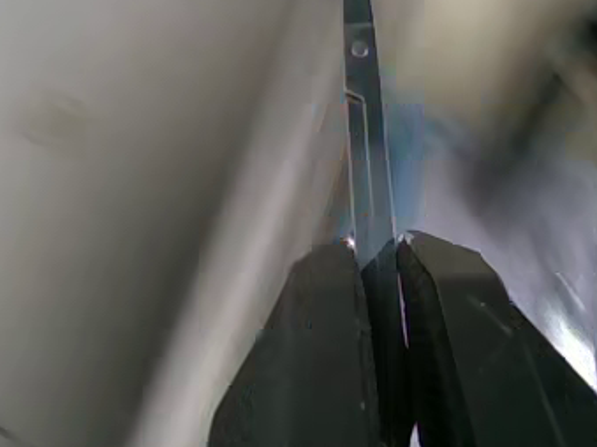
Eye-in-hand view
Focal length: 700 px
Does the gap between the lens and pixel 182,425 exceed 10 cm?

yes

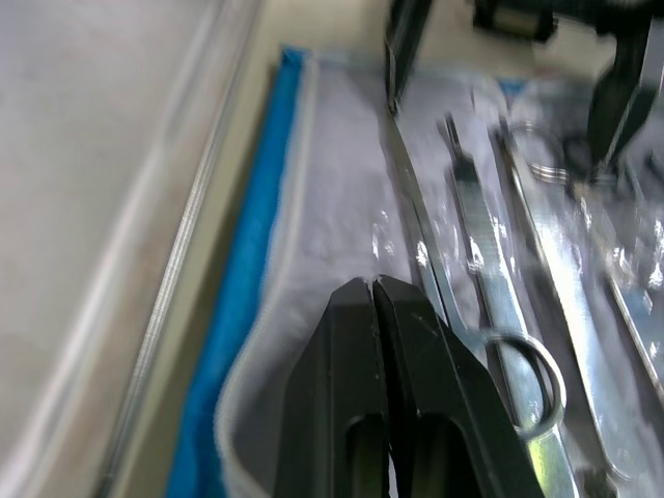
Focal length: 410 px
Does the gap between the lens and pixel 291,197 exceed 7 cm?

yes

